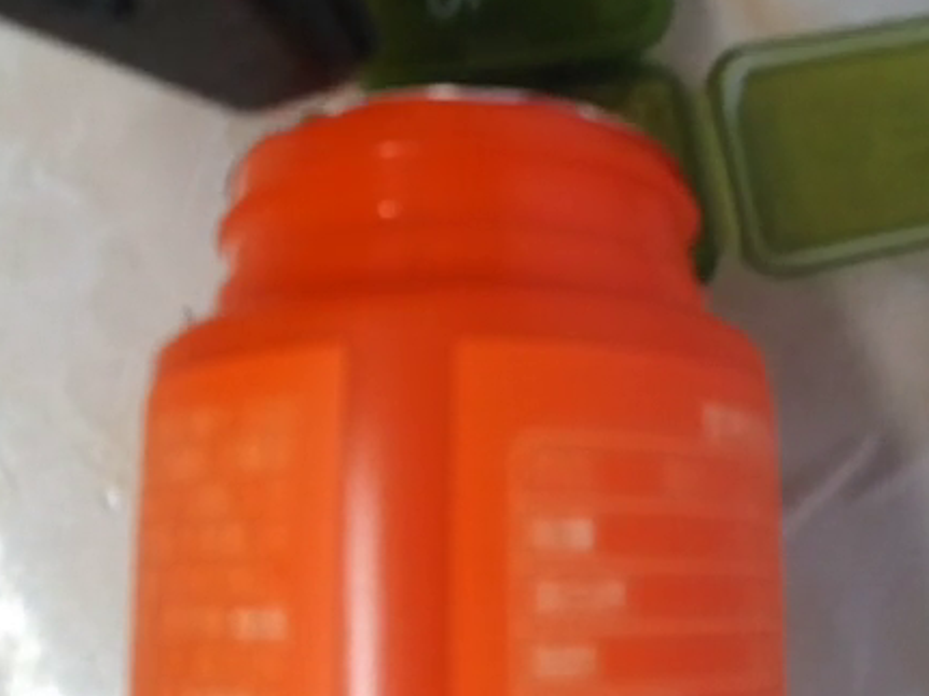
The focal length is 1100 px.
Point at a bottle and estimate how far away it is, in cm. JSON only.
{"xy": [460, 494], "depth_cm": 6.4}
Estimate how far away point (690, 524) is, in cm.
6.8
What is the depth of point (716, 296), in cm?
14.9
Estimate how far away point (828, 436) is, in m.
0.147
